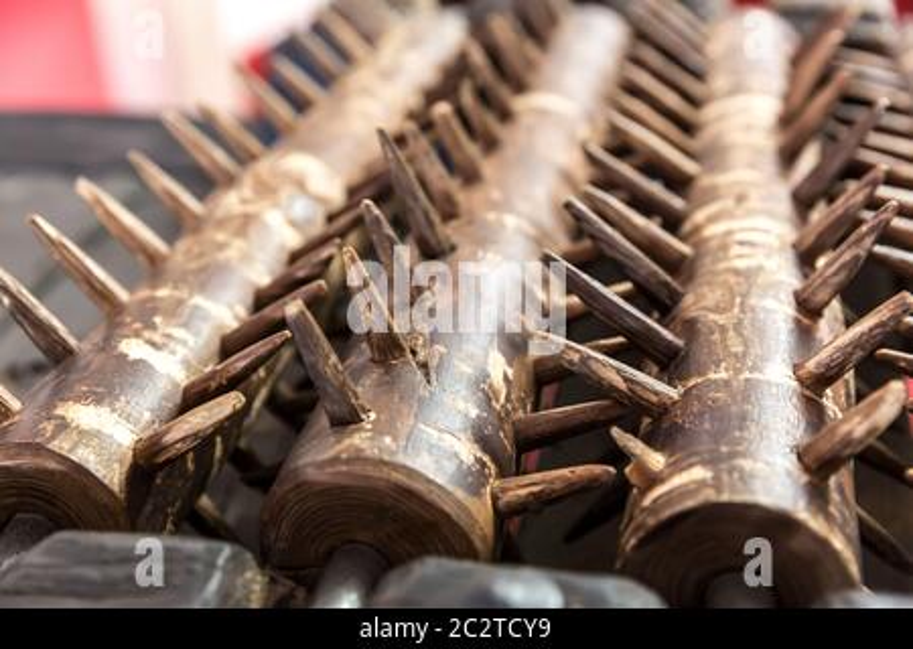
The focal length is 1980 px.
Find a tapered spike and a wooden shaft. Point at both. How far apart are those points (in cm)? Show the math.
Tapered spike: pixel (611, 376), depth ~ 95.0 cm
Wooden shaft: pixel (741, 364), depth ~ 97.5 cm
Gap in the image plane ~ 6.6 cm
Depth gap = 97.5 - 95.0 = 2.5 cm
Straight-line distance = sqrt(gap in the image plane**2 + depth gap**2) = sqrt(6.6**2 + 2.5**2) = 7.1 cm
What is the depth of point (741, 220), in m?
1.130
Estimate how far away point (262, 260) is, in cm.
115.9
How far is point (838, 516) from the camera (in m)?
0.897
